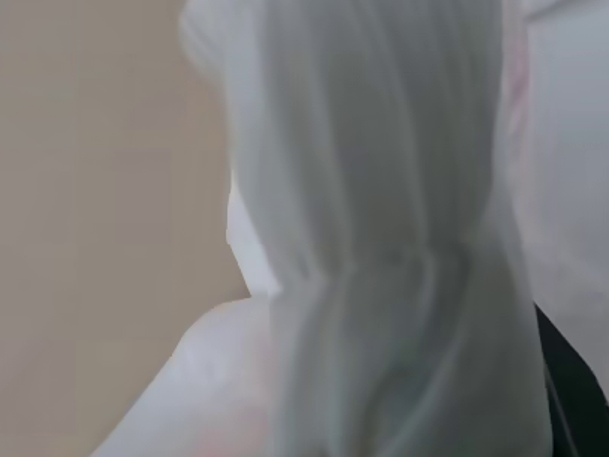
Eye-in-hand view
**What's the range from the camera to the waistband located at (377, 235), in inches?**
about 2.9in

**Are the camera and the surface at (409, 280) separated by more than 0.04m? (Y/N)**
Y

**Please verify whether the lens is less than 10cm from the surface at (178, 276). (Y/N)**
N

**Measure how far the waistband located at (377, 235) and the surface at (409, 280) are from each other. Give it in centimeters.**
about 0.7cm

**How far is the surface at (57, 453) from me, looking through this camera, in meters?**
about 0.224m

